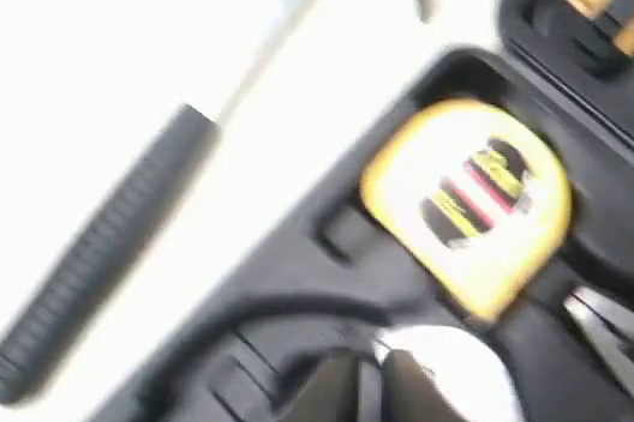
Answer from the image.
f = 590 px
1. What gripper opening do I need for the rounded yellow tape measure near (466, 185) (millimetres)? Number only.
67
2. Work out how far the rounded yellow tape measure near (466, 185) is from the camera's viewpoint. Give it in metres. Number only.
0.196
